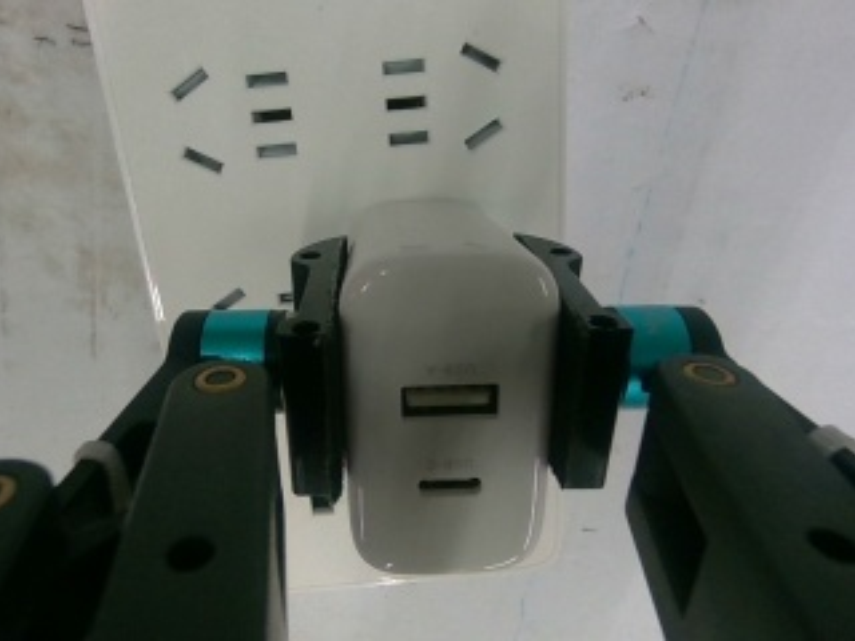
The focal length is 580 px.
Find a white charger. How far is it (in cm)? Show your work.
Position in the image: (450, 292)
Edge pixels: (348, 387), (551, 387)
Size in the image = 551 - 348 = 203 px
True size ~ 2.5 cm
Depth = focal length * true size / size in the image = 580 * 2.5 / 203 = 7.1 cm
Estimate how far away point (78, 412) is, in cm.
16.1
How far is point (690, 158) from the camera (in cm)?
14.2
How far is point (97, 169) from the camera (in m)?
0.140
